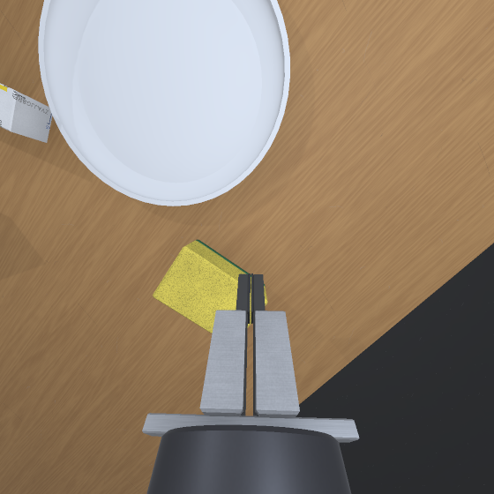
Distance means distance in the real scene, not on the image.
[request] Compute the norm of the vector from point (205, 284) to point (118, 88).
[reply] 19 centimetres
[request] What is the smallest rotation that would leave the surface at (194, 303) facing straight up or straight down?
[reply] 0 deg
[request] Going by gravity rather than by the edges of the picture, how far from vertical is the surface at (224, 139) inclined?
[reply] 90 deg
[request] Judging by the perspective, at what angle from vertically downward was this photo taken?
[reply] 12 deg
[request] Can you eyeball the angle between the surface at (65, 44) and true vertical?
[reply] 67 deg
